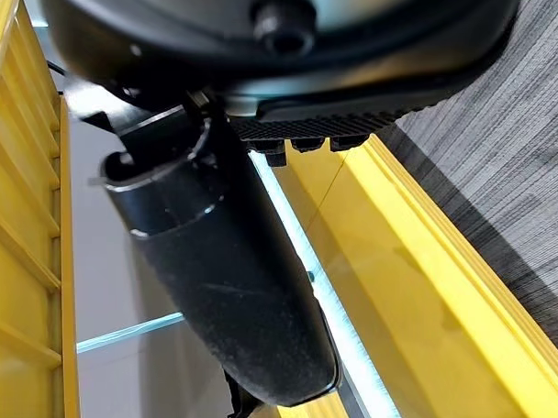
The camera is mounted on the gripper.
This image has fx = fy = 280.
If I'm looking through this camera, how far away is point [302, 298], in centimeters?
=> 7.3
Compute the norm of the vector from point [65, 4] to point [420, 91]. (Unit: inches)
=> 2.4
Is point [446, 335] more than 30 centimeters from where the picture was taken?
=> yes
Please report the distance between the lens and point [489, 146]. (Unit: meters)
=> 0.607
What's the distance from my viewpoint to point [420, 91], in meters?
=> 0.053
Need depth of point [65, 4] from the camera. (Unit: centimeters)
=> 4.3
